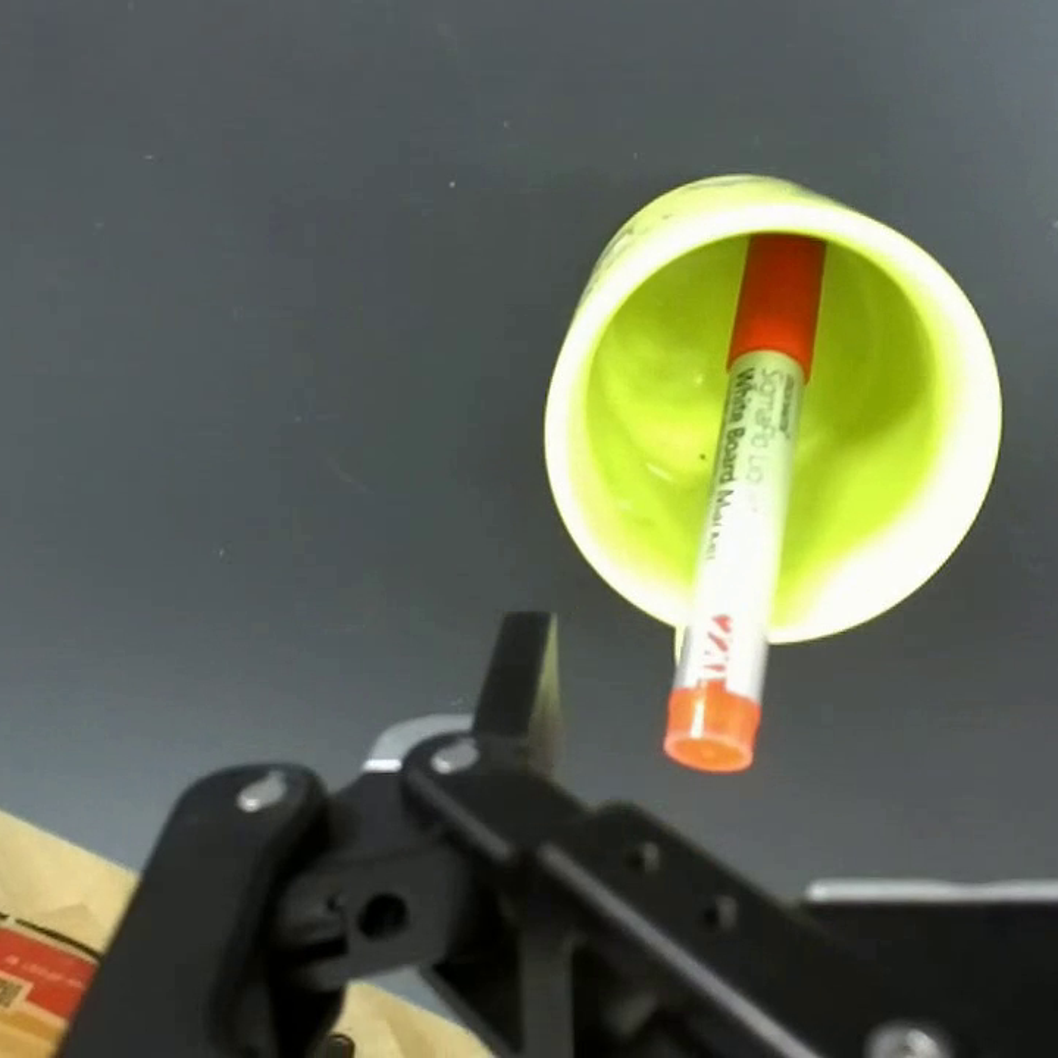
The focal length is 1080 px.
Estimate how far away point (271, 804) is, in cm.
10.4
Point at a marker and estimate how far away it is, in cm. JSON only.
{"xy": [713, 717], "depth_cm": 19.1}
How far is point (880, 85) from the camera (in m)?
0.267
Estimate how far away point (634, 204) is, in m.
0.277
